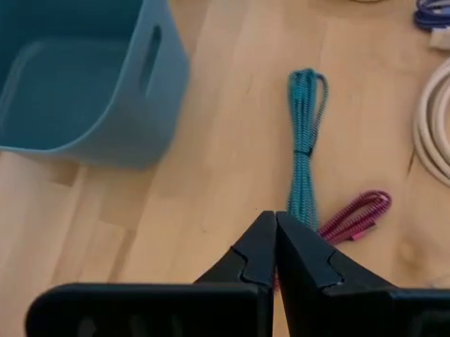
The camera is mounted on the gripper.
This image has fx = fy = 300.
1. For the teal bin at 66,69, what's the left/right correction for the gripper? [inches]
left: 9.3 in
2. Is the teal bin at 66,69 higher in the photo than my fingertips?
yes
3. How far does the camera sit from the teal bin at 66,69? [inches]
14.9 in
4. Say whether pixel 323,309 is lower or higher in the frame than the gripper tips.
lower
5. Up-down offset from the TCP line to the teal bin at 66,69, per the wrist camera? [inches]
up: 1.8 in
